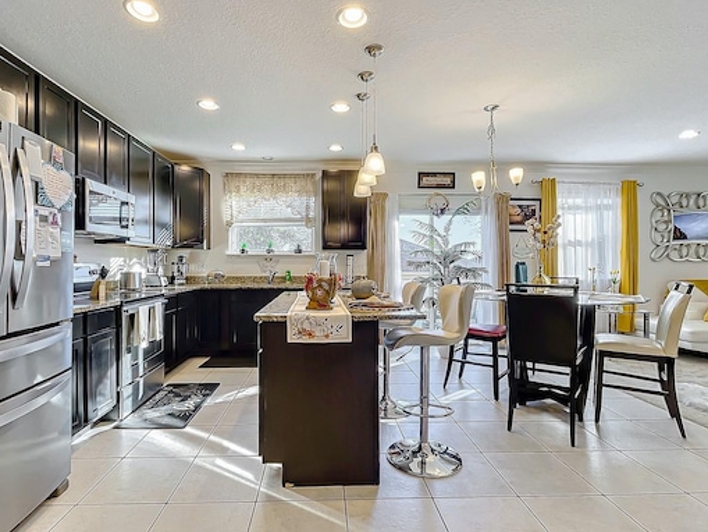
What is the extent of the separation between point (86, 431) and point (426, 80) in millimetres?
3536

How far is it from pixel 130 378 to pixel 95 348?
53 centimetres

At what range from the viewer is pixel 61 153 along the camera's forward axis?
6.53ft

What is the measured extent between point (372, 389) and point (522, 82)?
2.64 metres

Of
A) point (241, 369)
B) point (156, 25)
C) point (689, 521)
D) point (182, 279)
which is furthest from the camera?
point (182, 279)

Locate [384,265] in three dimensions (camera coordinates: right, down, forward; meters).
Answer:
(0.42, -0.01, 5.65)

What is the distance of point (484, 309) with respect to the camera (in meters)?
5.92

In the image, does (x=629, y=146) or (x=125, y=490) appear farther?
(x=629, y=146)

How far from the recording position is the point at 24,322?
1.69 m

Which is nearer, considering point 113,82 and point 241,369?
point 113,82

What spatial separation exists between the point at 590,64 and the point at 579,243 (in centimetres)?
360

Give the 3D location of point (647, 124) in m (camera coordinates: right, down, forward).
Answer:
(2.99, -1.44, 4.29)

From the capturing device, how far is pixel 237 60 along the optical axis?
9.02 ft

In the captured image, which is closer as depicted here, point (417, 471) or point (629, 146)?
point (417, 471)

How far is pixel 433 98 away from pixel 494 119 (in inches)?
35.4

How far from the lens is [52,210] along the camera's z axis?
6.06ft

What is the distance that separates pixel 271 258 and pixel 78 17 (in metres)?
3.69

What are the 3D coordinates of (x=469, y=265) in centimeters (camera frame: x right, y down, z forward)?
(166, -1, 591)

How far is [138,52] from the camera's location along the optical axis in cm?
261

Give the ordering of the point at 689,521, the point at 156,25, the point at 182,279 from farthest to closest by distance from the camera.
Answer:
the point at 182,279 > the point at 156,25 > the point at 689,521

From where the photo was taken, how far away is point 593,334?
3.07 m

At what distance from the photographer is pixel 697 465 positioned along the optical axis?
243 cm

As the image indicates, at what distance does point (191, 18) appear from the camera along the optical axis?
7.41 ft
